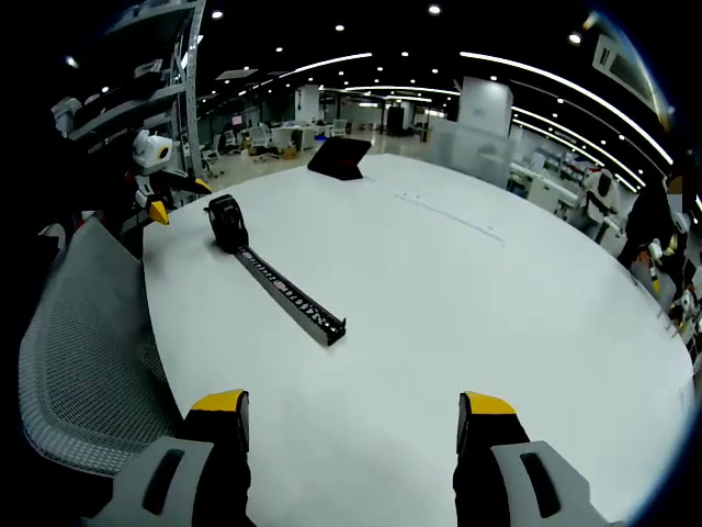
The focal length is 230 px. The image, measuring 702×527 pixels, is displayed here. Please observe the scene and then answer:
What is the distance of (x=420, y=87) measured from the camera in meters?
4.25

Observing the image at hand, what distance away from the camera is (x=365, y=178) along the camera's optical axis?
1.960ft

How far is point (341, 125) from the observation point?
4.47 meters

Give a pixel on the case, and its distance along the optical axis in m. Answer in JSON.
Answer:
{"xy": [224, 219], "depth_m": 0.328}

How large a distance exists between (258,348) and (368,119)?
6565 mm

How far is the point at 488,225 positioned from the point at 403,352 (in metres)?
0.37

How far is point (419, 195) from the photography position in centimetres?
51.6

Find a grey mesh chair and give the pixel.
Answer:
(88,361)

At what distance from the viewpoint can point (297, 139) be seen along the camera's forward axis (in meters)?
3.96

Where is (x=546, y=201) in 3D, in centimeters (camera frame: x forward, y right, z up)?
(142.4, 167.6, 67.4)

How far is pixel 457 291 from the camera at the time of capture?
27.7cm

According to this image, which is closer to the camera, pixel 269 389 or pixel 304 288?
pixel 269 389

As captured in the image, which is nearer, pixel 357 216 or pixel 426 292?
pixel 426 292

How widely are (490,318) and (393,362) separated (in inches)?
5.40

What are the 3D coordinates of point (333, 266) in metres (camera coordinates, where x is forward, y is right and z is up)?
(0.306, -0.027, 0.016)

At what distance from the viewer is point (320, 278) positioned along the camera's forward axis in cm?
28.7

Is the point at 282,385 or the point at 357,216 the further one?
the point at 357,216

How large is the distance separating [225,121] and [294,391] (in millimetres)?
6612

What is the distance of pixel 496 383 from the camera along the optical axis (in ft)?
0.59
